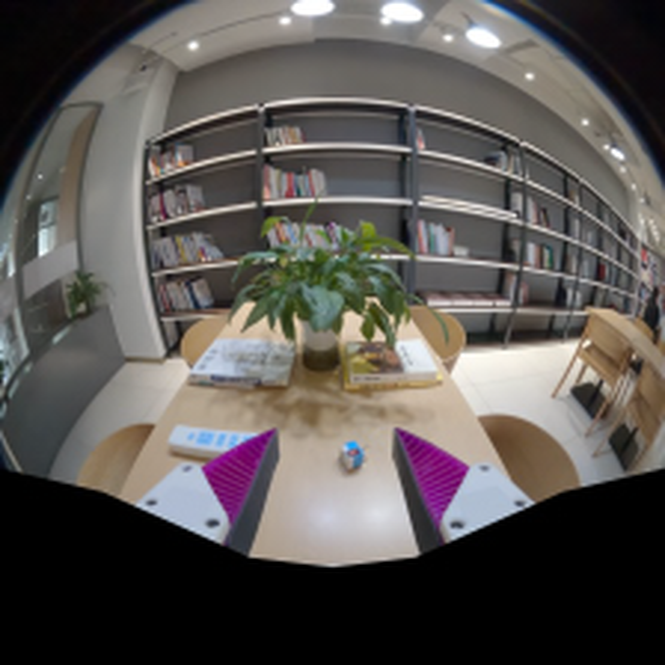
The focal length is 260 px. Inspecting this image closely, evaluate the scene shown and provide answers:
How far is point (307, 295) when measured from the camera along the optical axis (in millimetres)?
430

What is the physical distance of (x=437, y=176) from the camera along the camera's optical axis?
1749 millimetres

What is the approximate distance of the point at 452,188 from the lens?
1.787 m

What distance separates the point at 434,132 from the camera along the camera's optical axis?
157.9 centimetres

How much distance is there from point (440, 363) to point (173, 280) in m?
2.419

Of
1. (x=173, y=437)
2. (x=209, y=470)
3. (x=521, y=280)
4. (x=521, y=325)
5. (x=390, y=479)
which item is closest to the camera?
(x=209, y=470)

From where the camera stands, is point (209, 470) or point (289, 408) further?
point (289, 408)

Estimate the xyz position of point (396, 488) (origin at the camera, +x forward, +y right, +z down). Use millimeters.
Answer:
(343, 99, 244)

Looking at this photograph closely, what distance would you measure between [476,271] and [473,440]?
2174 mm

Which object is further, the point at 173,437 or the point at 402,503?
the point at 173,437

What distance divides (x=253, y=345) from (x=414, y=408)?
1.478 feet

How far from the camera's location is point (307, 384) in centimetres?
59.9

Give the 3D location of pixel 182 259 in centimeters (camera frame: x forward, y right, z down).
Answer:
(190.3, -129.3, -61.8)

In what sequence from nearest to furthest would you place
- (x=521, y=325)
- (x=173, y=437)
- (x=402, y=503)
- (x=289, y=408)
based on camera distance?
1. (x=402, y=503)
2. (x=173, y=437)
3. (x=289, y=408)
4. (x=521, y=325)

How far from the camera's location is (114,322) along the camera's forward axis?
6.229 feet

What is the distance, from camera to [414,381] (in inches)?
22.48

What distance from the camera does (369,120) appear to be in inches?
61.83

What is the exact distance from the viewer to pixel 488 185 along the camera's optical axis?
1742 mm

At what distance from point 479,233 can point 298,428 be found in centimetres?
230.1

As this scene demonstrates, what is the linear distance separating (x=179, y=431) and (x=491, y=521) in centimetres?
50.4

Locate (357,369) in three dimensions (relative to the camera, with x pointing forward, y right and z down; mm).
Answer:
(581, 56, 85)

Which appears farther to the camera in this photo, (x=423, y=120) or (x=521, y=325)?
(x=521, y=325)

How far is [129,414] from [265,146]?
2.295m
